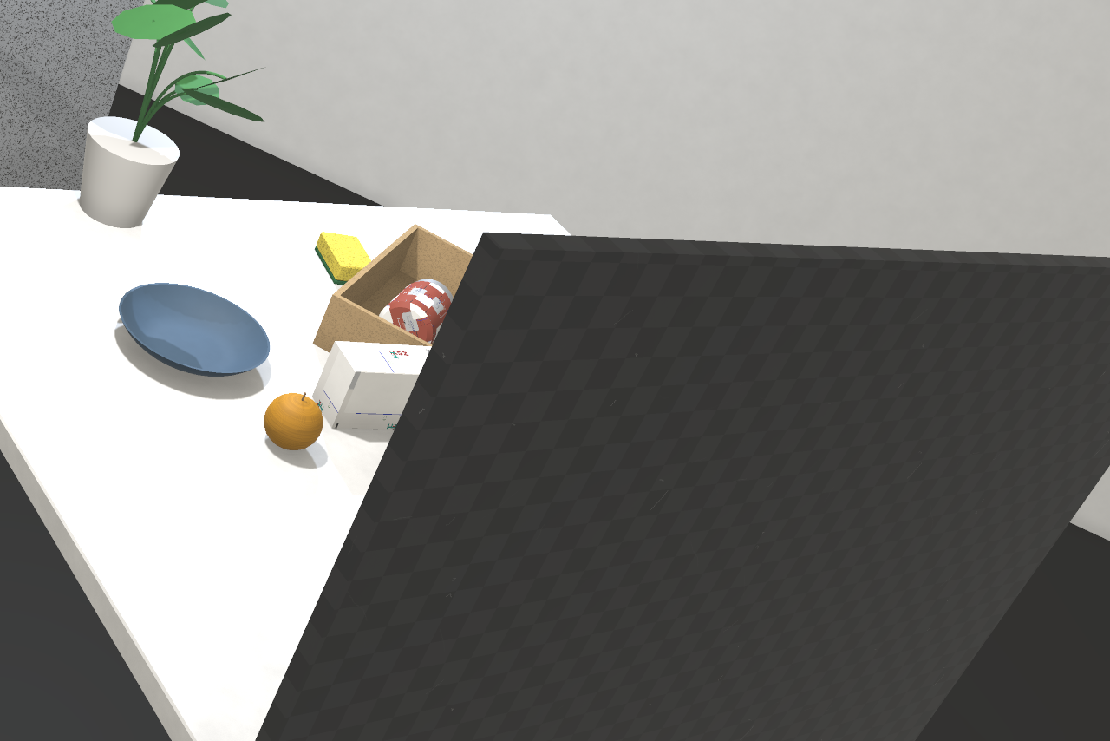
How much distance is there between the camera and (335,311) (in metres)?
2.034

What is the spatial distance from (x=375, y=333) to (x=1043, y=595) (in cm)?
273.8

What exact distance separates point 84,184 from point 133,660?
2.621 ft

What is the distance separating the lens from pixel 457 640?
1.383 metres

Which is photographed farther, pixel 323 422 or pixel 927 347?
pixel 323 422

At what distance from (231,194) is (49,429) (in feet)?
8.563

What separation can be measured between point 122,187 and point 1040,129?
282.6 cm

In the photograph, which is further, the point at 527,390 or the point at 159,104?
the point at 159,104

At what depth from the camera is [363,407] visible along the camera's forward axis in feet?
6.308

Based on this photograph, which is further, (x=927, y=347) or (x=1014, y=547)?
(x=1014, y=547)

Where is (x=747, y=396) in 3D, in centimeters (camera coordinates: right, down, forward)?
(16.5, 2.3, 141.1)

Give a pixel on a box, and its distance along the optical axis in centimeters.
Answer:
(368, 383), 190.3 centimeters

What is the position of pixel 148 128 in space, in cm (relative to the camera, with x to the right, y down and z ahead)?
(-52.6, -31.3, 212.6)

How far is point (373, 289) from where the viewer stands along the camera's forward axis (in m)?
2.209

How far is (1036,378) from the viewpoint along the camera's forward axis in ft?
5.694

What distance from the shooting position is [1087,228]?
430.8 centimetres

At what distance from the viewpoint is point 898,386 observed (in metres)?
1.563

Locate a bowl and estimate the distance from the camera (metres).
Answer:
[193,330], 1.964 metres

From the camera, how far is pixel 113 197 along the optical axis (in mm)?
2067
